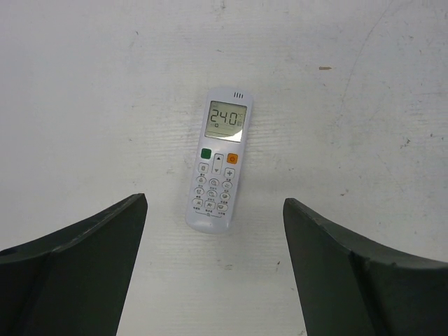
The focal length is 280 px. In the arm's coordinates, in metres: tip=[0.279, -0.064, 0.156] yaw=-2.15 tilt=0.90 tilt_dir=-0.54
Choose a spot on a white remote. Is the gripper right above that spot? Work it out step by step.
White remote: at (212, 196)
Where the gripper would land: (225, 190)
Gap right in the picture ≈ -0.012 m
Gap up in the picture ≈ -0.007 m
Picture right, in the arm's axes = (cos(yaw), sin(yaw)) = (cos(-2.15), sin(-2.15)) = (-0.547, -0.837)
Picture up, in the arm's axes = (-sin(yaw), cos(yaw)) = (0.837, -0.547)
Move = gap right × picture right + gap up × picture up = -0.012 × (-0.547, -0.837) + (-0.007) × (0.837, -0.547) = (0.001, 0.014) m
Target = tip + move = (0.279, -0.064) + (0.001, 0.014) = (0.280, -0.050) m
Length of the move = √(0.001² + 0.014²) = 0.014 m
Lined up (within 0.02 m)? 0.014 < 0.02, so yes
